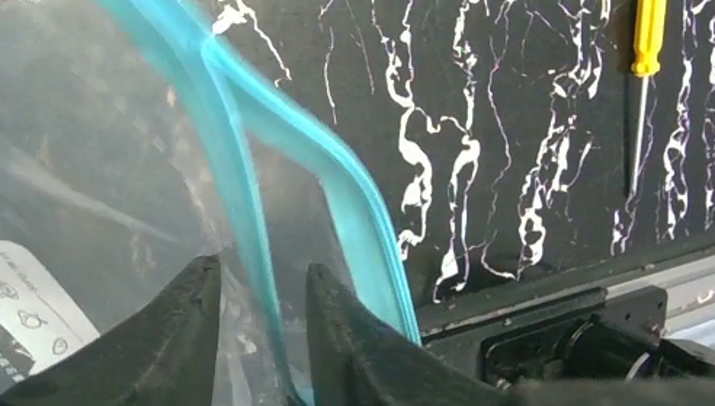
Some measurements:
**Question:** how far apart the point at x=69, y=339 and the point at x=445, y=191
1. 5.6 cm
2. 2.6 cm
3. 11.7 cm
4. 24.6 cm
**Answer:** 4. 24.6 cm

**Question:** How far from the camera would you say the point at x=29, y=35 is?
1. 26.6 cm
2. 53.4 cm
**Answer:** 1. 26.6 cm

**Question:** What's the depth of the point at x=69, y=339 in this frame?
1. 6.5 cm
2. 30.2 cm
3. 14.0 cm
4. 65.2 cm
**Answer:** 2. 30.2 cm

**Question:** From the camera's point of view, how much farther is the point at x=529, y=360 than the point at x=413, y=61?
1. 72.1 cm
2. 38.3 cm
3. 20.3 cm
4. 10.8 cm
**Answer:** 4. 10.8 cm

**Question:** Determine whether the point at x=445, y=191 is located at a distance greater than 60 cm from the camera.
1. Yes
2. No
**Answer:** 2. No

